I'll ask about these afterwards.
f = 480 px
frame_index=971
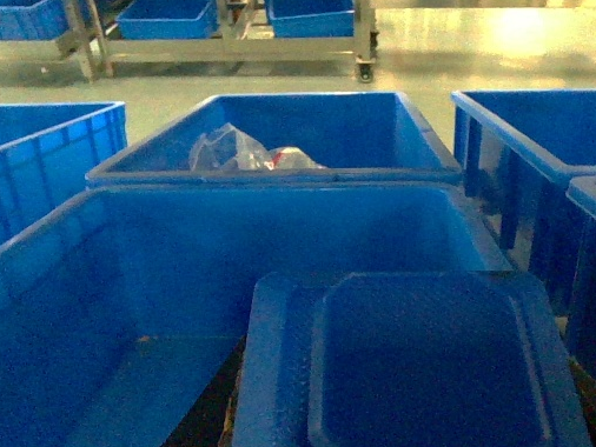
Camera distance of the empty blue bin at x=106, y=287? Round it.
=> roughly 0.43 metres
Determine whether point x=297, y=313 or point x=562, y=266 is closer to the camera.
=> point x=297, y=313
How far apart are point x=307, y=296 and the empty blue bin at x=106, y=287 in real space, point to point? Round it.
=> roughly 0.40 metres
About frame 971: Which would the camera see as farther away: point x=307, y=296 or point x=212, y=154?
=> point x=212, y=154
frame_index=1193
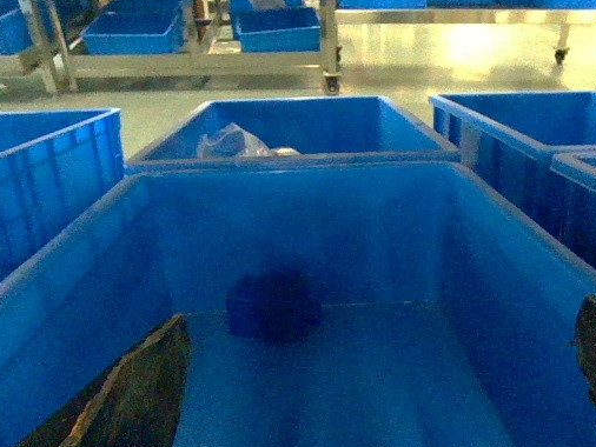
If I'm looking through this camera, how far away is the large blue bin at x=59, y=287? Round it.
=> roughly 0.31 metres
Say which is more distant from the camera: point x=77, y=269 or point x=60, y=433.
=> point x=77, y=269
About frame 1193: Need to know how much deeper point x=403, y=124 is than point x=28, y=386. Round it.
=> roughly 0.42 metres
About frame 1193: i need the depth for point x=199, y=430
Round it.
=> roughly 0.38 metres
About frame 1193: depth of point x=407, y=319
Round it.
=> roughly 0.48 metres
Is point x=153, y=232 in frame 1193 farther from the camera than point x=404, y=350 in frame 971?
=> yes
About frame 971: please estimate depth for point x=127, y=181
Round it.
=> roughly 0.44 metres
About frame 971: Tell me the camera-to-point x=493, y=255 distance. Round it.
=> roughly 0.28 metres
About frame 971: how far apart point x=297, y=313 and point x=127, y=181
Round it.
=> roughly 0.40 metres
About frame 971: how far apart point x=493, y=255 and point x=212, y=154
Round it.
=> roughly 0.49 metres
